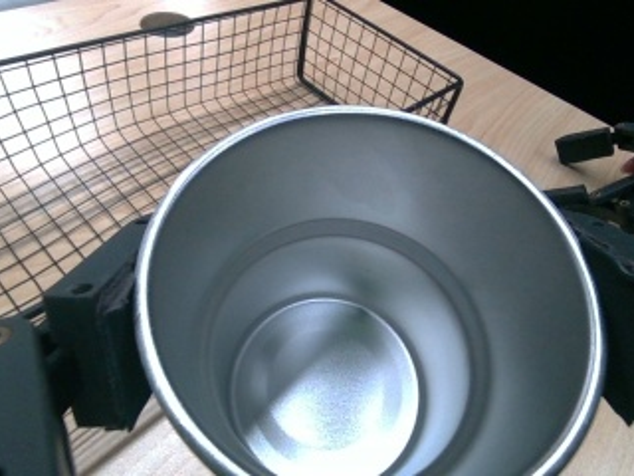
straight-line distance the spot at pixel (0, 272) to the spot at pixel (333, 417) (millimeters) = 215
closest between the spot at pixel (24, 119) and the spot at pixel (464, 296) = spot at pixel (464, 296)
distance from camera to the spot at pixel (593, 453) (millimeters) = 211
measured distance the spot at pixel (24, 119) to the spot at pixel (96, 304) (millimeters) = 310
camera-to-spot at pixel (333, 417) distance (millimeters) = 106
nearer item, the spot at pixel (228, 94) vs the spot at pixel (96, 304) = spot at pixel (96, 304)
